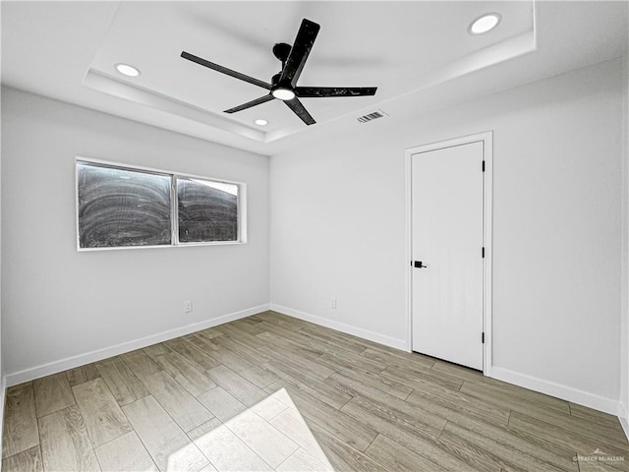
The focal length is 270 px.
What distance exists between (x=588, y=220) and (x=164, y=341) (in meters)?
4.28

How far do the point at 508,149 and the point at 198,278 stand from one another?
3735 mm

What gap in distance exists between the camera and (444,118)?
2.77m

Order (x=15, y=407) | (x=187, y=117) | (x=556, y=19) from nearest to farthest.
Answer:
1. (x=556, y=19)
2. (x=15, y=407)
3. (x=187, y=117)

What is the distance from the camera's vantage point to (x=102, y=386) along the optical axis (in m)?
2.35

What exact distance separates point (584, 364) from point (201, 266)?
13.0 ft

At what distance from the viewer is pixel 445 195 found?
2.77 meters

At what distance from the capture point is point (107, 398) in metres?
2.19

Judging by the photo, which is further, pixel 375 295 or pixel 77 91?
pixel 375 295

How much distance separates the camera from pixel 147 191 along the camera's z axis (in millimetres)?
3199

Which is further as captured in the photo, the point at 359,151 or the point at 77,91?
the point at 359,151

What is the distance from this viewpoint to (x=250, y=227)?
4.30m

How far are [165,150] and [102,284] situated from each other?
164 centimetres

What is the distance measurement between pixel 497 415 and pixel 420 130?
263 centimetres

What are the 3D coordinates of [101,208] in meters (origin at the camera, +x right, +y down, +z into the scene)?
(-2.22, -0.28, 2.85)

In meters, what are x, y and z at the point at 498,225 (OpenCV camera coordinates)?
(1.66, -0.09, 2.46)

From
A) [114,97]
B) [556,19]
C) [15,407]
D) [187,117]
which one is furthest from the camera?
[187,117]

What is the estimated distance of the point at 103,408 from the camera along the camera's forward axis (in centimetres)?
207

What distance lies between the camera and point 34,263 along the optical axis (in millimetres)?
2441

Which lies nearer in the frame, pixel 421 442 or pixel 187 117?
pixel 421 442

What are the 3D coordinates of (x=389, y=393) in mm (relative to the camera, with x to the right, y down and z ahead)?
(626, 1314, 2273)

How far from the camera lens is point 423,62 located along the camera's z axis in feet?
7.31

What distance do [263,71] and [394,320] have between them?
9.46 ft
